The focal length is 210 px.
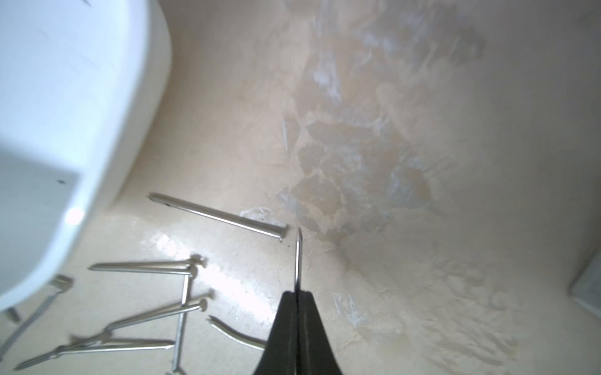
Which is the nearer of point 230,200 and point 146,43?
point 146,43

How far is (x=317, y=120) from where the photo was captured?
127 mm

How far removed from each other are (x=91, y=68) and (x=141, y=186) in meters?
0.073

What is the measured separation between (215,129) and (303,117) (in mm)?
54

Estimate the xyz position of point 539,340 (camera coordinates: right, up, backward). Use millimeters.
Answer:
(150, -89, -129)

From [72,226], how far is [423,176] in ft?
0.553

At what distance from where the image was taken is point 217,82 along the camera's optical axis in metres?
0.128

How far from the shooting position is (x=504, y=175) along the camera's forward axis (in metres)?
0.124

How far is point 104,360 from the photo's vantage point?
5.60 inches

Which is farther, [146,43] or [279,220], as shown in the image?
[279,220]

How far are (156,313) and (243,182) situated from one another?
100 millimetres

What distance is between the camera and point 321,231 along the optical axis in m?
0.131

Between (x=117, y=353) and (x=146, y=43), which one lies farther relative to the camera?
(x=117, y=353)

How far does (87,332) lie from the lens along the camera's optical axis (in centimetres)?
14.1

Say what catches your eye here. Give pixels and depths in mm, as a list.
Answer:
- box (64, 97): 132 mm

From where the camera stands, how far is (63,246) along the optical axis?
0.081 m

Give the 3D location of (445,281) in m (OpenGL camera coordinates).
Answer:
(0.092, -0.055, -0.130)

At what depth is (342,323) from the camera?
13.4 centimetres
